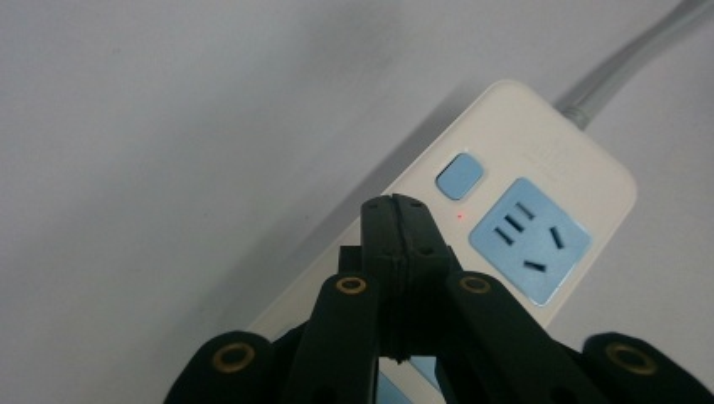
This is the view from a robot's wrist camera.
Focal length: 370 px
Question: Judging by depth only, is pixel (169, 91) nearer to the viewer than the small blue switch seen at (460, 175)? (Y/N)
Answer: N

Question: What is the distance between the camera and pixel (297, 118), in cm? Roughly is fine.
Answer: It's roughly 17 cm from the lens.

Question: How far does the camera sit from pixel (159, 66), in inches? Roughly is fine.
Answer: Estimated at 7 in.

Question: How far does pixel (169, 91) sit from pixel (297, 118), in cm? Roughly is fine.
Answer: I get 6 cm.

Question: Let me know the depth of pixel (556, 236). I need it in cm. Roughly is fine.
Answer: About 13 cm.

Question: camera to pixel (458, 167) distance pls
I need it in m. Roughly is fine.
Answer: Roughly 0.13 m from the viewpoint.

